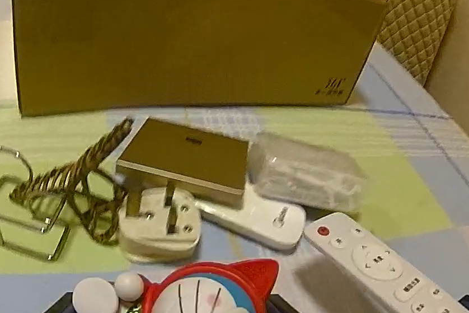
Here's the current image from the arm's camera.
Want the white three-pin plug closer to the image centre? Push it from which side, right or left?
Answer: Left.
Does the white three-pin plug fall inside the left half of the frame?
Answer: Yes.
If a gripper can open just wide enough to grasp the white three-pin plug, can it open wide enough to grasp the open cardboard box at [184, 29]?
Answer: No.
Is the open cardboard box at [184, 29] more likely than the white three-pin plug to fit entirely within the robot hand?
Answer: No.
